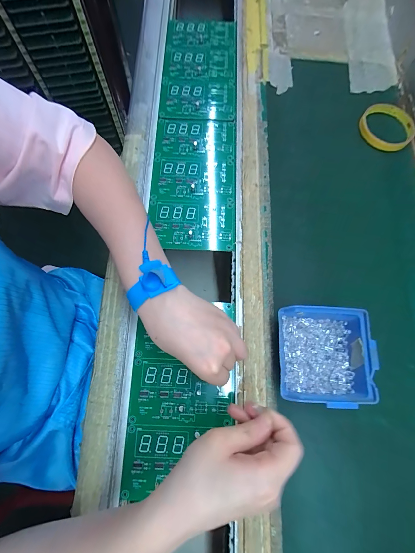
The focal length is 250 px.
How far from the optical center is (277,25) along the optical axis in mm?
562

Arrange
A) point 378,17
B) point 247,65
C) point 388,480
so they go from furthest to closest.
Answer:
point 378,17, point 247,65, point 388,480

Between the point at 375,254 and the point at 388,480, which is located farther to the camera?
the point at 375,254

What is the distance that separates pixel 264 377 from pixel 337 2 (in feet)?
2.56

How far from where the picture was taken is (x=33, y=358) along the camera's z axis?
0.30 m

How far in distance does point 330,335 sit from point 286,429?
5.84 inches

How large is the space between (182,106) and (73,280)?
14.32 inches

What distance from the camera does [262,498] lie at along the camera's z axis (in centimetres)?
16.2

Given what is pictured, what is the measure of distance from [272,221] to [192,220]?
0.374 ft

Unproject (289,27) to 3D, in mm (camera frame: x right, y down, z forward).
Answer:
(156, -478, 572)

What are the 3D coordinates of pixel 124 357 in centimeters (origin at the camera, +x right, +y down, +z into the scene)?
(-10.3, 10.3, 29.9)

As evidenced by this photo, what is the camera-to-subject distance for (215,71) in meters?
0.52

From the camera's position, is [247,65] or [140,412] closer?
[140,412]

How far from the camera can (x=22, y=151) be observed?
248 mm

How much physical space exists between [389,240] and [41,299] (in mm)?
488

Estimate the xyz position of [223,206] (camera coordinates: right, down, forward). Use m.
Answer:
(0.022, -0.100, 0.400)

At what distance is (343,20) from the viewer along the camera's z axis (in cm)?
59.2

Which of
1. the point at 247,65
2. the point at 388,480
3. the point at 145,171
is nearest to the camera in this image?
the point at 388,480

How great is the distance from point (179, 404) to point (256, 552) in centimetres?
16.7

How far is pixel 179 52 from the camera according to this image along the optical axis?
531 millimetres

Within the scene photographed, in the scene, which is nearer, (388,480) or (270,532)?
(270,532)

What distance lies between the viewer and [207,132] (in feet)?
1.50

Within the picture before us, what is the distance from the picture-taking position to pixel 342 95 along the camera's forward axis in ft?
1.59
